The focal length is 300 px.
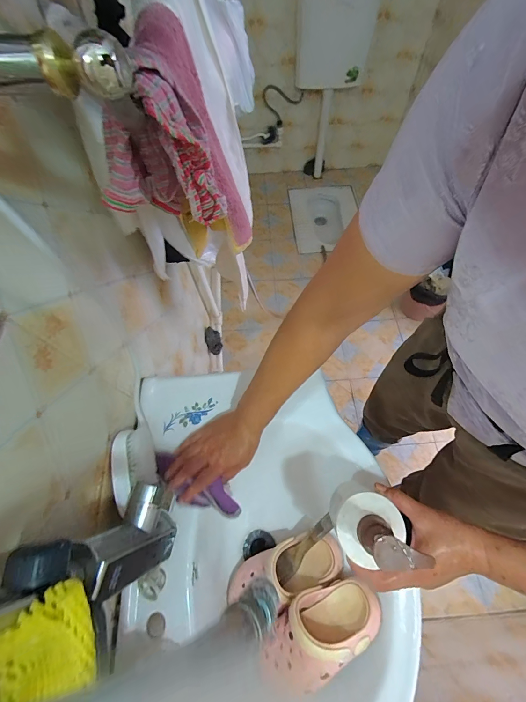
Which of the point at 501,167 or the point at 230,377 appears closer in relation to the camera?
the point at 501,167

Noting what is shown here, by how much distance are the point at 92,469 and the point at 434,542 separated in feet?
1.387

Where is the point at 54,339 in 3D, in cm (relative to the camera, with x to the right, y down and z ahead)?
(-23.5, -1.4, 35.5)

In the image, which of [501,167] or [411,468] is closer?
[501,167]

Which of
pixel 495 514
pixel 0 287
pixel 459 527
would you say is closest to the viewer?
pixel 0 287

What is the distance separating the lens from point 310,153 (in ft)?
6.335

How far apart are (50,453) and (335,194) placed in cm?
205.4

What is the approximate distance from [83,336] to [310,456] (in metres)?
0.431

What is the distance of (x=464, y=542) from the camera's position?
12.99 inches

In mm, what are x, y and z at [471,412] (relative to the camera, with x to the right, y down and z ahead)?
(283, 81, 405)

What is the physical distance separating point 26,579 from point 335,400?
1204 mm

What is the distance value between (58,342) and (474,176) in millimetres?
417

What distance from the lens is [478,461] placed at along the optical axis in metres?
0.464

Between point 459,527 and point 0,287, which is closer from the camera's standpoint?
point 0,287

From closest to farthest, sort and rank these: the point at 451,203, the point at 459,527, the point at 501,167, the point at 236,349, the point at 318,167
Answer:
the point at 501,167, the point at 451,203, the point at 459,527, the point at 236,349, the point at 318,167

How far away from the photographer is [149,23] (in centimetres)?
25.5

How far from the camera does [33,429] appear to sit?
322 mm

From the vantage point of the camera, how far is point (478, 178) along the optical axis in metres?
0.166

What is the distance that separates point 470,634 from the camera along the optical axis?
2.756 ft

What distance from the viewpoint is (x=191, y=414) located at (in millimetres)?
553

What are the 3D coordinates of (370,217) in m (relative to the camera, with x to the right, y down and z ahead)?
(0.092, -0.113, 0.249)

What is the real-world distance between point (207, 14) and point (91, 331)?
512mm

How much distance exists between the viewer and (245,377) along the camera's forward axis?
0.577m
